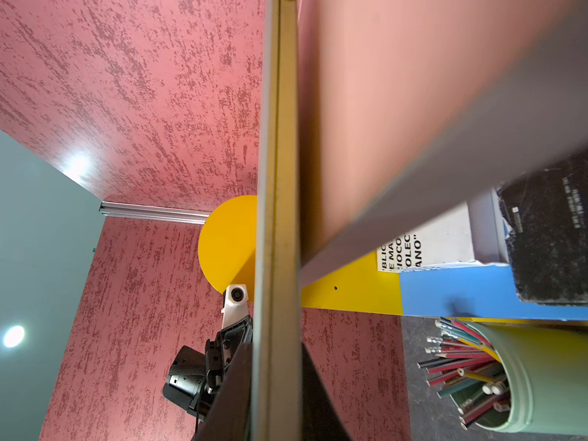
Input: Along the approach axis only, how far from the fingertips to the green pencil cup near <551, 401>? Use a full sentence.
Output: The approach depth from the fingertips to the green pencil cup near <551, 401> is about 8.5 cm.
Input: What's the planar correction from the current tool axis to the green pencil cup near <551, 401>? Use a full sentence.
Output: The sideways and vertical offset from the gripper's axis to the green pencil cup near <551, 401> is 28.6 cm right and 18.2 cm down.
